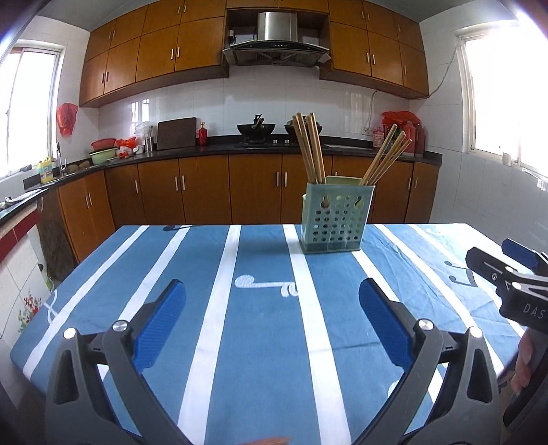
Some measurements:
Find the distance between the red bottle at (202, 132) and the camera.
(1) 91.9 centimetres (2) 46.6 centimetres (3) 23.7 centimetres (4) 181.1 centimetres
4
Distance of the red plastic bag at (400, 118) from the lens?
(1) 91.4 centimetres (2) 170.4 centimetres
2
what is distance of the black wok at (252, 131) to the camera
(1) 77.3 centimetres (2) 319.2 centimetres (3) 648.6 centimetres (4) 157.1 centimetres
4
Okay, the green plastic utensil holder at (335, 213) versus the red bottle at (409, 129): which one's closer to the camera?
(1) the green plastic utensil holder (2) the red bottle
1
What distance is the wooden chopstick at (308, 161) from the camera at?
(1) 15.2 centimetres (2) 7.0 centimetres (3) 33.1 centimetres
3
